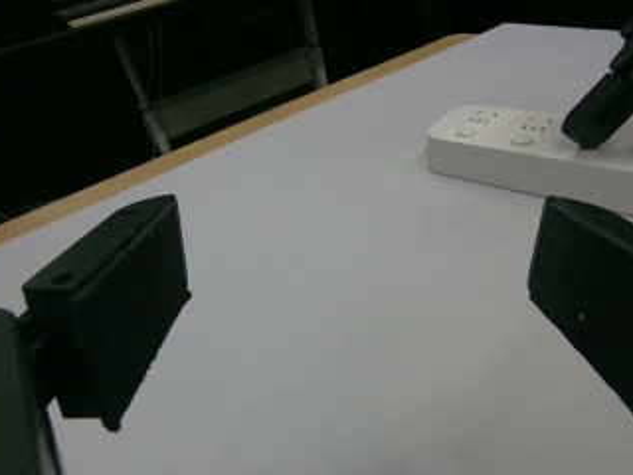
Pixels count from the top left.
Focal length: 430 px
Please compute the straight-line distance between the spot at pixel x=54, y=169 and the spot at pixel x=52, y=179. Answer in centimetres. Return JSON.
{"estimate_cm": 4.5}
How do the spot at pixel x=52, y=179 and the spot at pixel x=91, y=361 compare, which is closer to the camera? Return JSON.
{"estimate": "spot at pixel x=91, y=361"}
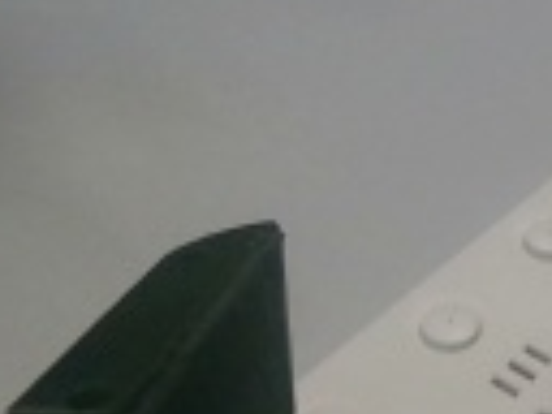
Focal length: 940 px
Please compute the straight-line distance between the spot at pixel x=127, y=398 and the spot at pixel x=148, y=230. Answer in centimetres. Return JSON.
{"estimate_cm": 25.4}
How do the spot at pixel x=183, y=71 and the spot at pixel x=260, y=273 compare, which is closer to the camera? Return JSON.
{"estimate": "spot at pixel x=260, y=273"}
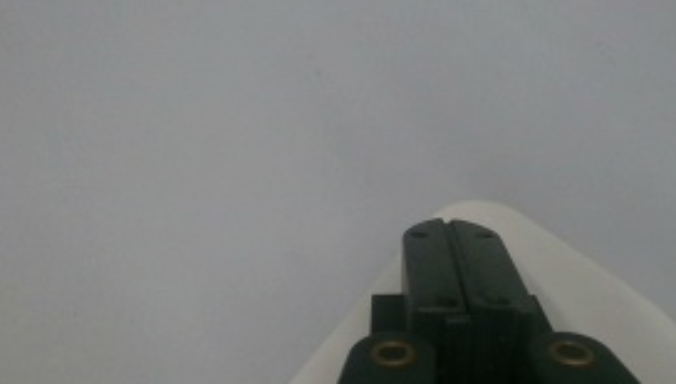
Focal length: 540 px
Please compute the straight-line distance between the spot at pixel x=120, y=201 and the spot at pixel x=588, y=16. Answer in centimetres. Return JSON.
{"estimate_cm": 16.9}
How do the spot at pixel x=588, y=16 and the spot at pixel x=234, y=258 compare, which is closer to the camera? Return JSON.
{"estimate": "spot at pixel x=234, y=258"}
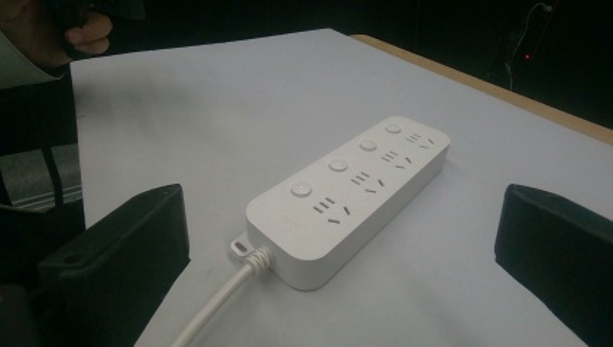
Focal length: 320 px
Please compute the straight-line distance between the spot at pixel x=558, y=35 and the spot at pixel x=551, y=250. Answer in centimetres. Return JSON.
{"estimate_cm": 211.7}
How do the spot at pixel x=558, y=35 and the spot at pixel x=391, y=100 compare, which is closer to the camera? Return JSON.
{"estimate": "spot at pixel x=391, y=100"}
